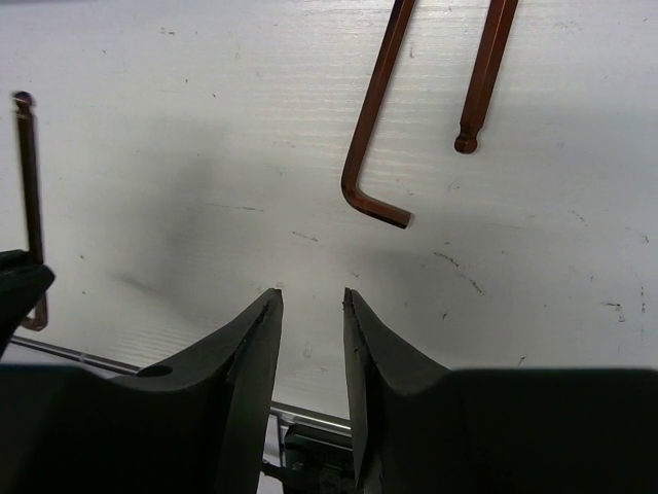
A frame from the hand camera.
Along the gripper's pointing direction, how far is the fingertip plane from the thin copper-brown hex key at (35, 220)?
a) 3.5cm b) 5.2cm c) 1.6cm d) 2.4cm
Answer: a) 3.5cm
How far sideways must you move the gripper to be aligned with the thin copper-brown hex key at (35, 220)?
a) 11.9cm right b) 11.9cm left
Answer: b) 11.9cm left
